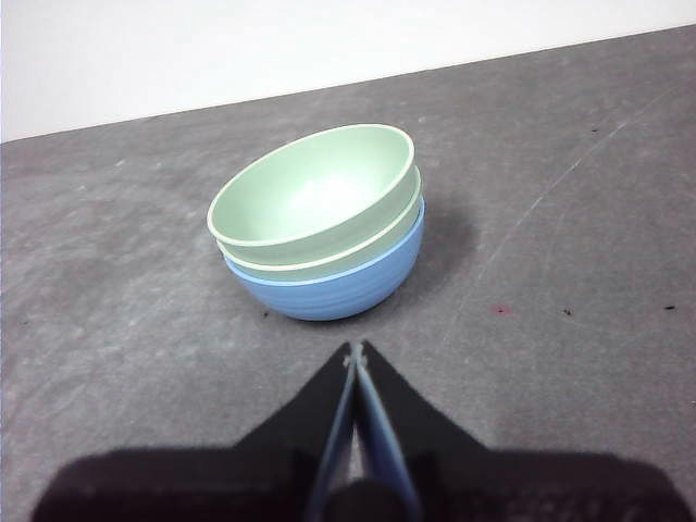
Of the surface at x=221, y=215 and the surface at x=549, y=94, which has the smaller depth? surface at x=221, y=215
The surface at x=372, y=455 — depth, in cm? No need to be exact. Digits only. 10
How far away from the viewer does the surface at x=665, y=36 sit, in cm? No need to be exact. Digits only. 61
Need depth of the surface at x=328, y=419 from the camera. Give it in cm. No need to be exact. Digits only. 9
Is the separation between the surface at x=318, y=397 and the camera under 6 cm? No.
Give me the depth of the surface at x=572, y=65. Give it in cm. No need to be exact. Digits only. 60
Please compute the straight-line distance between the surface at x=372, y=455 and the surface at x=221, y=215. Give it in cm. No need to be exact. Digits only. 24
